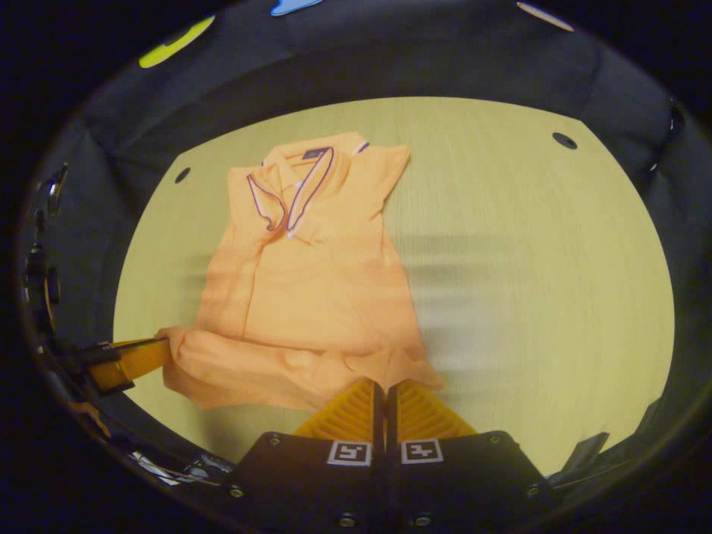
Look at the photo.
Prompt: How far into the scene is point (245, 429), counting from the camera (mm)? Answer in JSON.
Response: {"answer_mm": 201}

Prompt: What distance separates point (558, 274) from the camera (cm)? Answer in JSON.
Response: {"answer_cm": 19.6}

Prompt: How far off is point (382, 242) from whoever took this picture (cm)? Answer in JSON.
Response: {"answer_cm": 25.3}

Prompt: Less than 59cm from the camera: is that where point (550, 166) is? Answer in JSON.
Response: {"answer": true}

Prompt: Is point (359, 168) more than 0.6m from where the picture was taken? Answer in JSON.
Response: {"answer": false}

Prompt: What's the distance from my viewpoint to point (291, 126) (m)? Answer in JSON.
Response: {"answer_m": 0.413}

